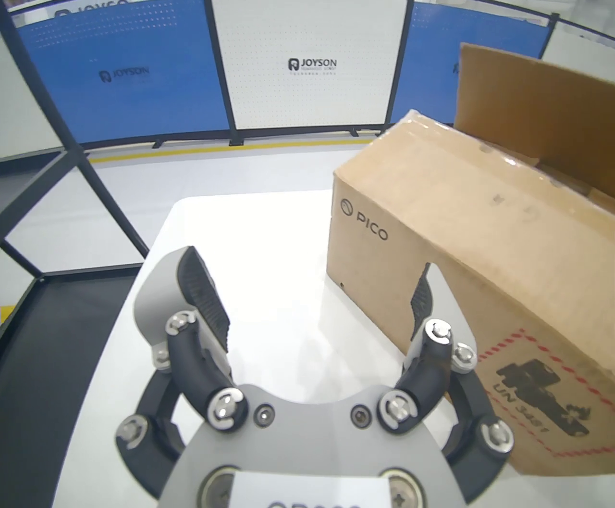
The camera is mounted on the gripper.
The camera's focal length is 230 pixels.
pixel <335, 311>/pixel <307, 77> farther from lens:
pixel <307, 77>
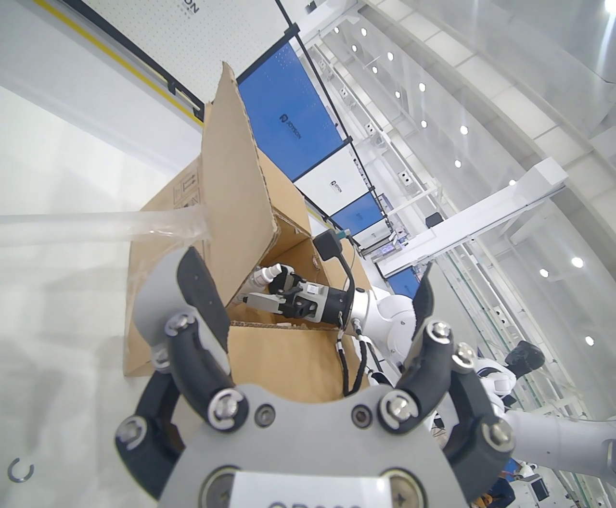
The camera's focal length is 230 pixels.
pixel <336, 207>/pixel <339, 88> farther from lens:
pixel <339, 88>
